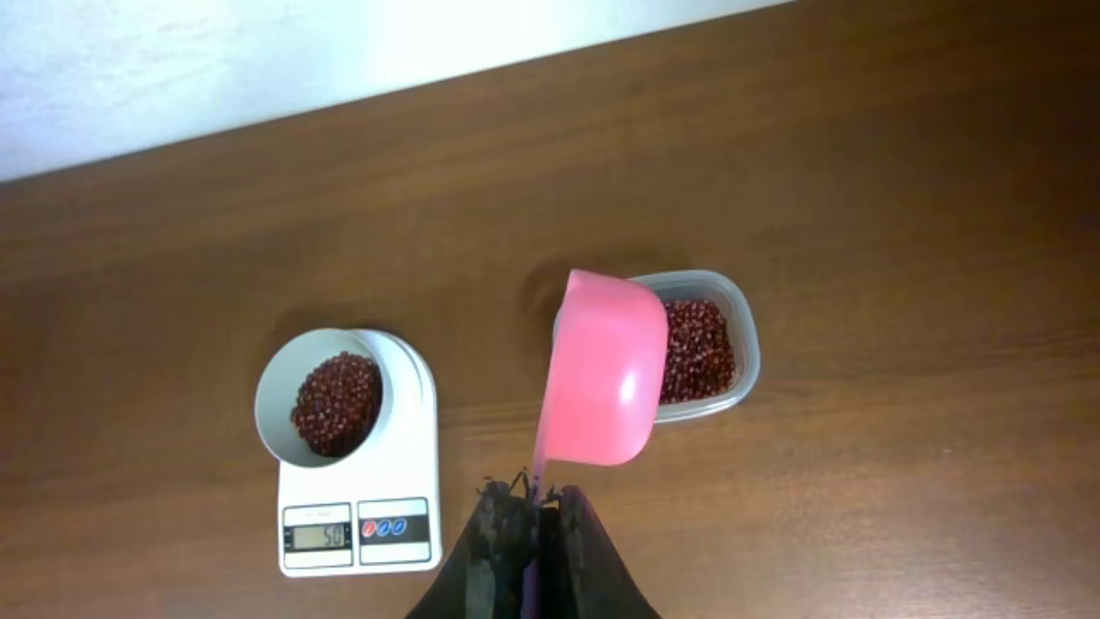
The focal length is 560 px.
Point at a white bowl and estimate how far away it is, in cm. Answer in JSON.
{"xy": [318, 344], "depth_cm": 50.7}
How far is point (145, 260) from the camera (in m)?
0.653
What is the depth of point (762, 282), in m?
0.528
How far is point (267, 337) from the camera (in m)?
0.597
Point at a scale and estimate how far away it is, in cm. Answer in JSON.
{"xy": [361, 501], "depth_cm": 50.7}
